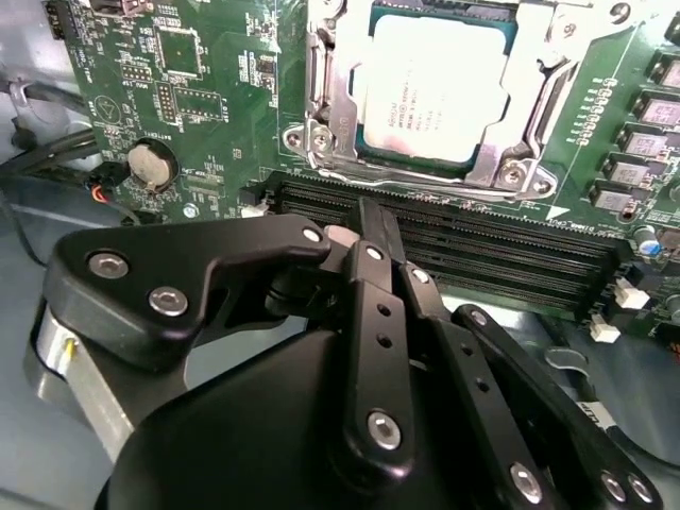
**Question:** How much distance lies between the green motherboard at pixel (192, 96) and the cpu at pixel (436, 86), point to point?
**Answer:** 9.4cm

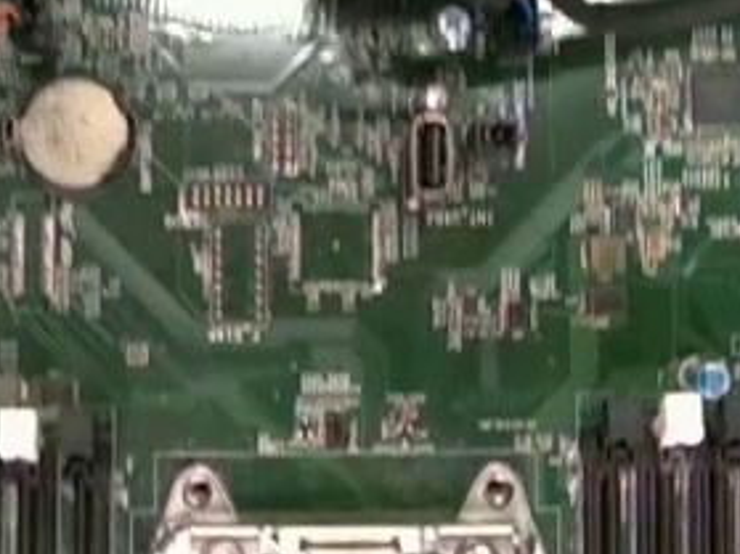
**Question:** How much distance lies between the surface at (54, 120) and the surface at (555, 104), point to point?
**Answer:** 9.4cm

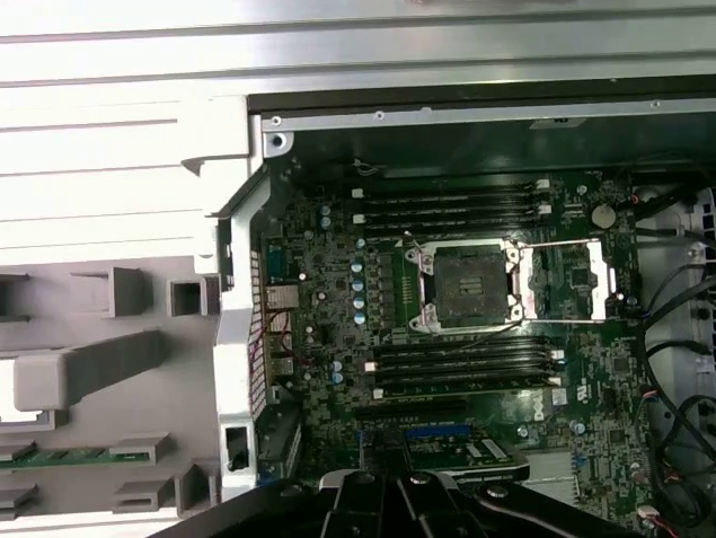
**Question:** How much distance lies between the surface at (231, 345) and the surface at (138, 487), point to point?
**Answer:** 23.2cm

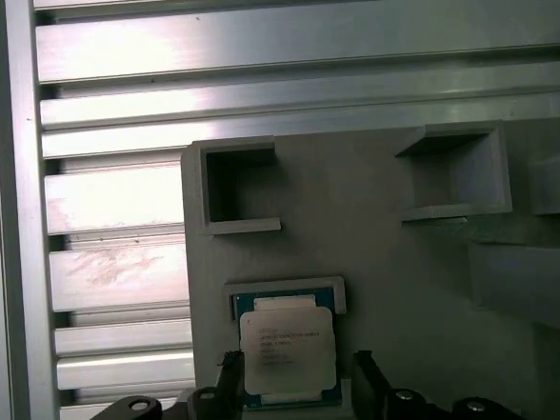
**Question:** How much distance lies between the surface at (454, 396) and the cpu at pixel (287, 351), point to point?
**Answer:** 9.1cm

